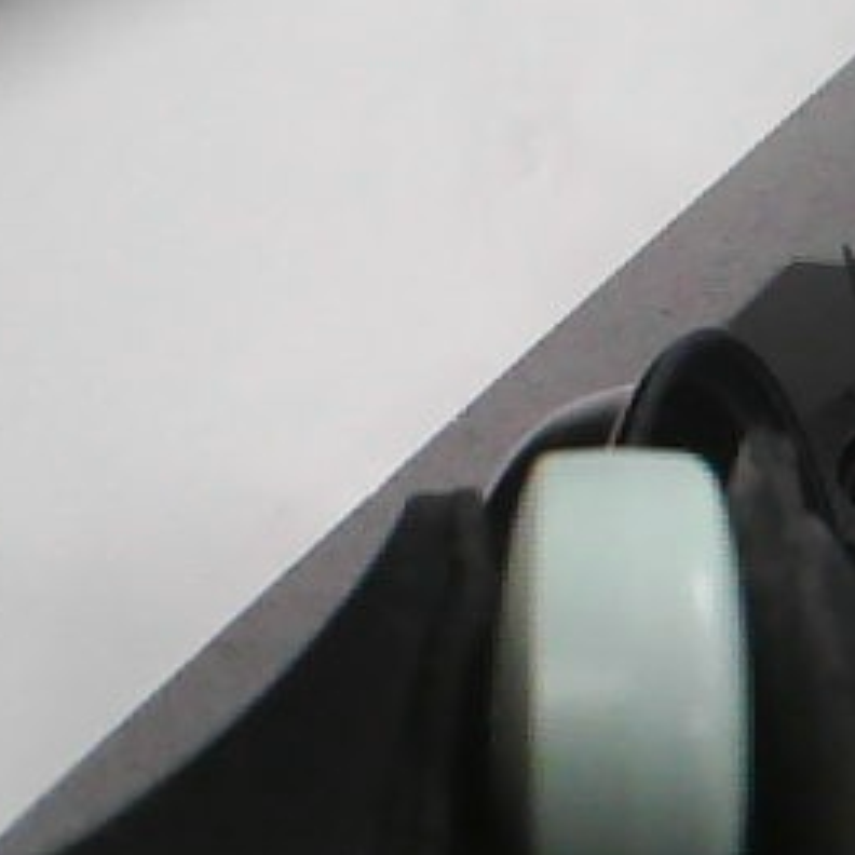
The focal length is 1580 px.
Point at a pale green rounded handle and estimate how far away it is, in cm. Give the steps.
Position in the image: (620, 733)
Edge pixels: (490, 731), (746, 731)
Size in the image = 746 - 490 = 256 px
Real size ~ 1.5 cm
Distance = focal length * real size / size in the image = 1580 * 1.5 / 256 = 9.3 cm
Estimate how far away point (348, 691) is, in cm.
8.5
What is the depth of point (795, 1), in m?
0.918
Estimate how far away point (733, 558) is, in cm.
10.0
